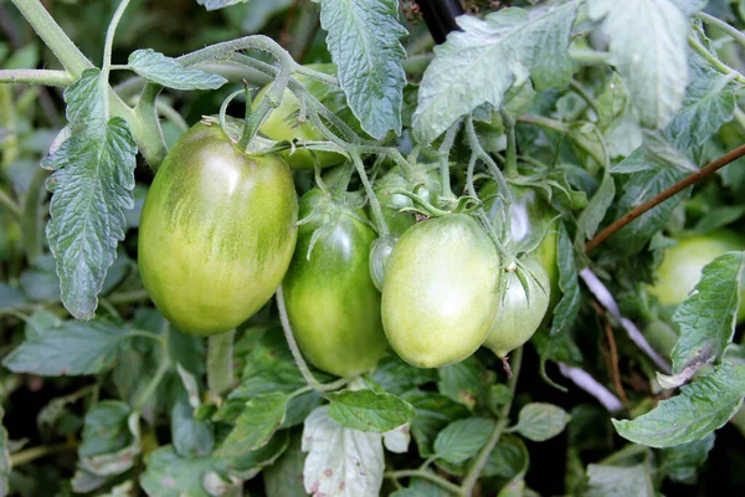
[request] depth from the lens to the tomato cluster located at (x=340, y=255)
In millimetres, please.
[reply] Approximately 433 mm.
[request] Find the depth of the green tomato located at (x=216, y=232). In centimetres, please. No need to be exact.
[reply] About 41 cm.
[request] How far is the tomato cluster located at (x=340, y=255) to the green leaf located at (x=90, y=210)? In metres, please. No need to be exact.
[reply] ~0.09 m
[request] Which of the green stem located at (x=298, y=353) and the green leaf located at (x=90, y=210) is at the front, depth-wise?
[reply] That would be the green leaf.
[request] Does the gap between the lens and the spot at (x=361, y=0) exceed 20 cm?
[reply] yep
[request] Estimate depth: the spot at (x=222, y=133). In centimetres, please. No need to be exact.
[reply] 42 cm.
